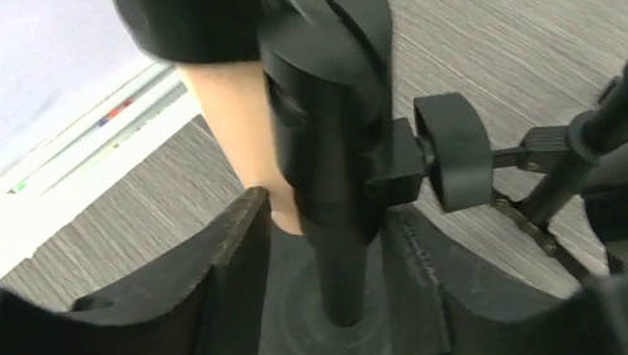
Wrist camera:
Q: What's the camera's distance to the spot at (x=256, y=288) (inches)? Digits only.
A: 5.1
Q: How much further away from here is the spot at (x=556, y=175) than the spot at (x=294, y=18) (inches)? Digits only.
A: 4.0
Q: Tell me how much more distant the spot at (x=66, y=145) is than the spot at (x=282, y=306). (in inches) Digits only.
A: 3.1
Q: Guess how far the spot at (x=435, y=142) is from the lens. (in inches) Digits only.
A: 4.8
